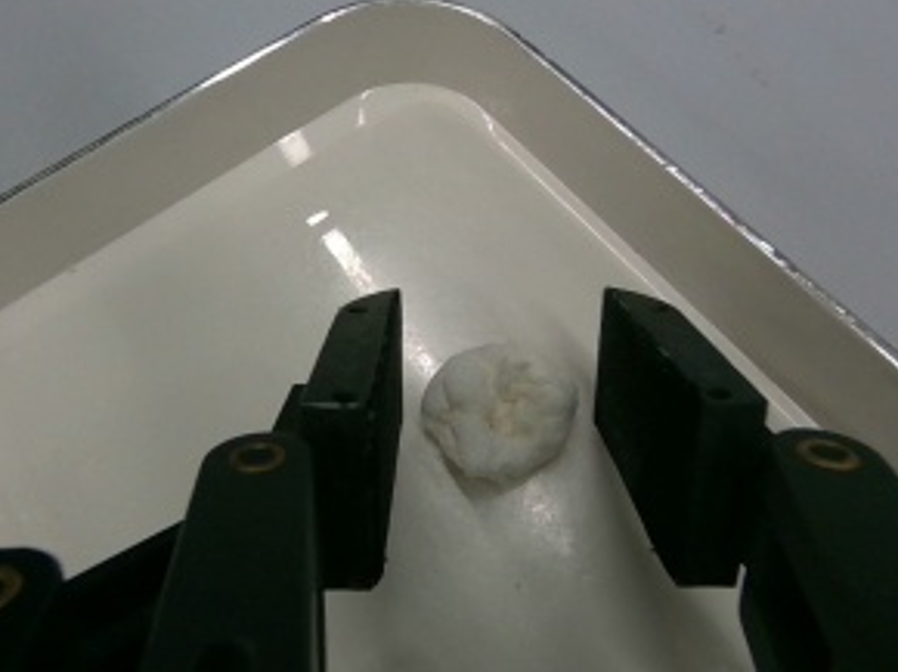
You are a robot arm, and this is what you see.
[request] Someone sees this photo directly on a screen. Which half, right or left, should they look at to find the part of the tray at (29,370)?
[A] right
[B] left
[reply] [B]
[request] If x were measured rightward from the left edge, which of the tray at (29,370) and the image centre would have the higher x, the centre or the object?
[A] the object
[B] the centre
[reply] [B]
